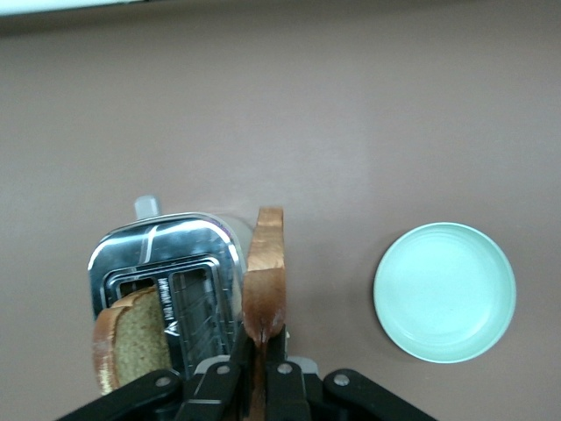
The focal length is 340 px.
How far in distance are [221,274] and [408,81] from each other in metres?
0.400

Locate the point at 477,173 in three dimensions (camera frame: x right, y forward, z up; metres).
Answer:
(0.288, 0.501, 0.061)

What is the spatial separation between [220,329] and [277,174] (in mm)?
255

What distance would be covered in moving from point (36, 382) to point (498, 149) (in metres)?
0.773

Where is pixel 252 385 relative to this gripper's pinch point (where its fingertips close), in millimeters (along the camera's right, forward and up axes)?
(-2, -27, -7)

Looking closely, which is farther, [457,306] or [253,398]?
[457,306]

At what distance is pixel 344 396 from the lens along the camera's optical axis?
10.1cm

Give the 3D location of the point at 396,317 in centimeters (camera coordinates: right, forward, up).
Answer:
(16.4, 49.0, -15.0)

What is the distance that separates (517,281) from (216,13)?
604 millimetres

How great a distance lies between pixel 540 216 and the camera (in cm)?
49.8

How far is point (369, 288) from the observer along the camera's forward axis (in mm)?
500

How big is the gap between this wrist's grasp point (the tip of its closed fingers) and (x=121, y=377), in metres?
0.186

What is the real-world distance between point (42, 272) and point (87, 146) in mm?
203

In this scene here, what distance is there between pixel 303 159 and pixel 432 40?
0.264 m

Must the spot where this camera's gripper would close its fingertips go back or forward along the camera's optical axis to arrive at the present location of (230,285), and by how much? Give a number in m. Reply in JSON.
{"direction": "forward", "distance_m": 0.160}

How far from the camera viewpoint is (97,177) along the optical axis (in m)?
0.513

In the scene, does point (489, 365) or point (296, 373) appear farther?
point (489, 365)

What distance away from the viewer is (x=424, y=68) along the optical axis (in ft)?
1.660

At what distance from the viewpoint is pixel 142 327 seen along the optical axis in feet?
1.043

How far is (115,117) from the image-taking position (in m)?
0.515

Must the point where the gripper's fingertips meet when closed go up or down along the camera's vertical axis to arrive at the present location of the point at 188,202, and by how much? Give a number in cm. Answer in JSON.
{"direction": "up", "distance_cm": 8.0}

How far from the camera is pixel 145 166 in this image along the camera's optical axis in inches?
20.15

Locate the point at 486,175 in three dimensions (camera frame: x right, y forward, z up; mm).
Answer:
(302, 501, 57)

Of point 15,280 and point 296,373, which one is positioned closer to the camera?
point 296,373

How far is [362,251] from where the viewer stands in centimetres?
50.2
